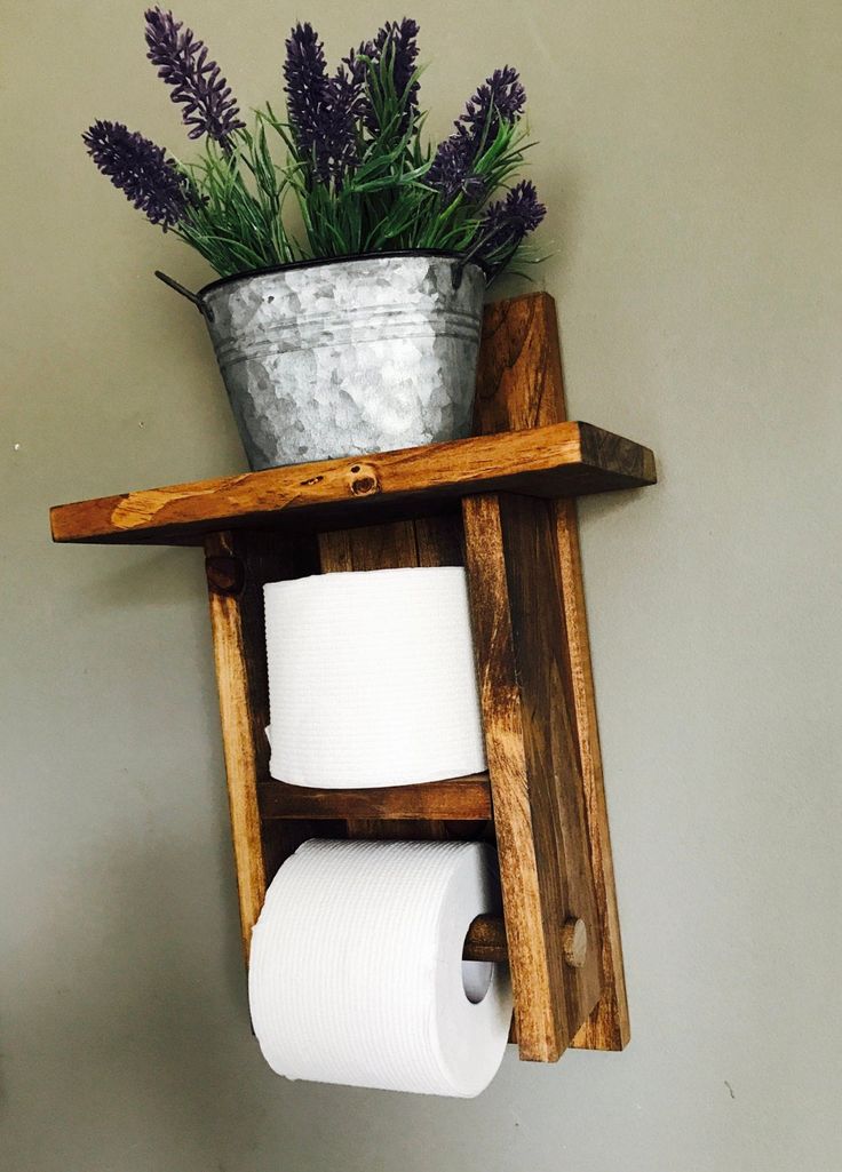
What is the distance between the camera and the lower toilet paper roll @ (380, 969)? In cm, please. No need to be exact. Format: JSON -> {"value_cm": 80}
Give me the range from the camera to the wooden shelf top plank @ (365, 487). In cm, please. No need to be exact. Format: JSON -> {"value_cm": 77}
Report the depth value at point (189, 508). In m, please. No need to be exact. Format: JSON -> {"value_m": 0.82}
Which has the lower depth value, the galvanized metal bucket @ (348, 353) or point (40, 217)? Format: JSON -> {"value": "galvanized metal bucket @ (348, 353)"}
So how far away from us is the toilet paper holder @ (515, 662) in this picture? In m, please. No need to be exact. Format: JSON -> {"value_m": 0.80}
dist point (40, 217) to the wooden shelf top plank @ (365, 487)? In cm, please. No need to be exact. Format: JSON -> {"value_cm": 38}
